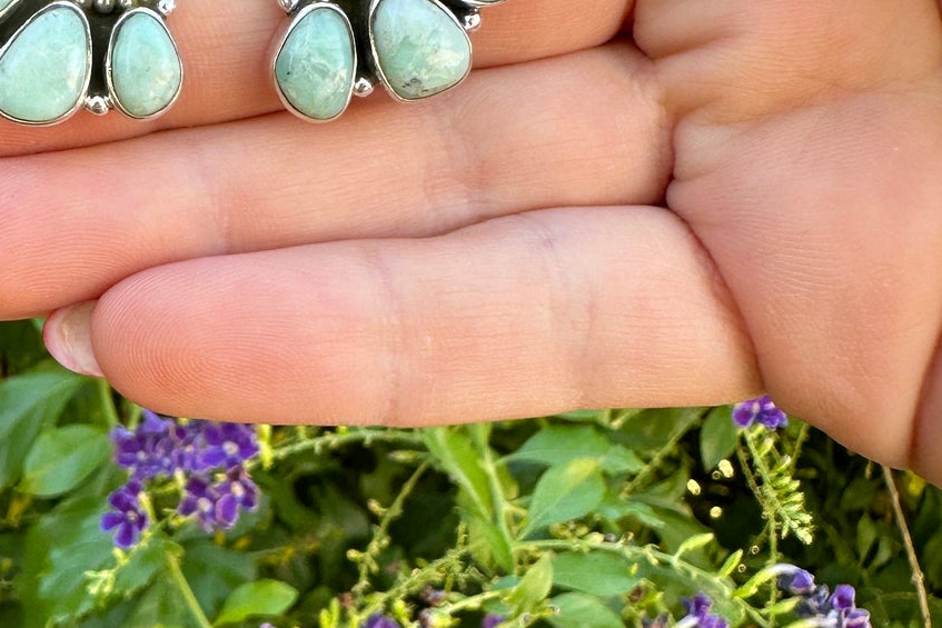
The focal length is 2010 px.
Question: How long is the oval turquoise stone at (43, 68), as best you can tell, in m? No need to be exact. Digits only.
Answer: 0.01

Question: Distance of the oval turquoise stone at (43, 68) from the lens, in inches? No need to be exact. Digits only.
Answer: 7

